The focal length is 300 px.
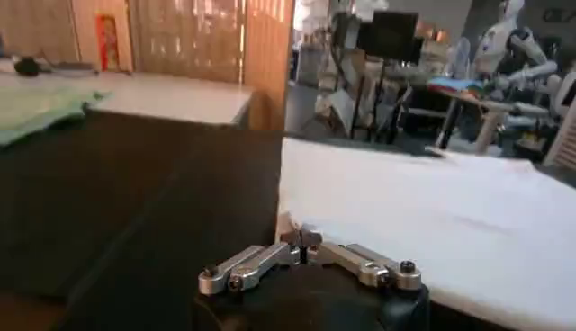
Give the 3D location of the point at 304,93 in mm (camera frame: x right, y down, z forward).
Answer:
(351, -1341, 5557)

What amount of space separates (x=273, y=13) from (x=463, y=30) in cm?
726.4

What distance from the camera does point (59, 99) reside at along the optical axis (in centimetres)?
72.8

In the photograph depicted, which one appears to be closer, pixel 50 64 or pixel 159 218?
pixel 159 218

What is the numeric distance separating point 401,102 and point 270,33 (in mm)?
1516

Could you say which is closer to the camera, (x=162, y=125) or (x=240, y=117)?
(x=162, y=125)

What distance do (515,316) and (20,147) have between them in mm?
721

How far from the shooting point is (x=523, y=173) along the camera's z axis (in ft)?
2.069

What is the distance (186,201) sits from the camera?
41.4 centimetres

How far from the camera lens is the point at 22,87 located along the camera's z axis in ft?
2.640

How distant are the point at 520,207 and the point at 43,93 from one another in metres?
1.082

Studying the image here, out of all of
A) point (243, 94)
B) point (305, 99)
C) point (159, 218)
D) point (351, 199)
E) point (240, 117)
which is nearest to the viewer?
point (159, 218)

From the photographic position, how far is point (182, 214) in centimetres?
38.5

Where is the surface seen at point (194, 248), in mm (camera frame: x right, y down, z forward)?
(-101, 92, 330)

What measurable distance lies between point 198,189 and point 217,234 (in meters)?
0.112

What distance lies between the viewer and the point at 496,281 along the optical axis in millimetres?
308

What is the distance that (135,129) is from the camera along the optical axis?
634 millimetres

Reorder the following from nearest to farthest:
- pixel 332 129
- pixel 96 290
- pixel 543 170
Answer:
pixel 96 290 → pixel 543 170 → pixel 332 129

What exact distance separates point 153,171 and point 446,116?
4150 mm

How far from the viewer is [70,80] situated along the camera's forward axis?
0.963 metres

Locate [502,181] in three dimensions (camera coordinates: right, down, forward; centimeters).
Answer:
(42.5, 3.0, 57.9)

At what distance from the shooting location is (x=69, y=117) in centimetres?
64.2

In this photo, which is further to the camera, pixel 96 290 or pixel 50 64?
pixel 50 64
